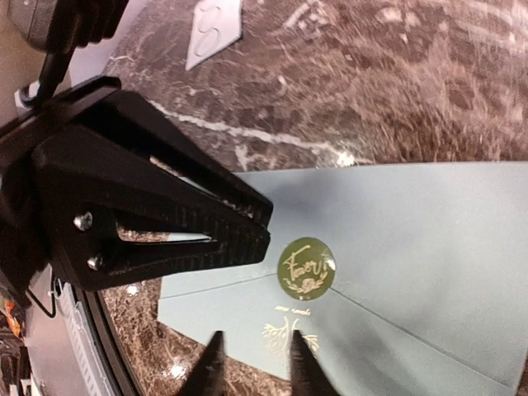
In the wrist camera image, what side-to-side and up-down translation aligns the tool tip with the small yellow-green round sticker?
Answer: 2.4 centimeters to the right, then 0.2 centimeters up
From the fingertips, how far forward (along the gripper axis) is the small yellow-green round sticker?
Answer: ~4.4 centimeters
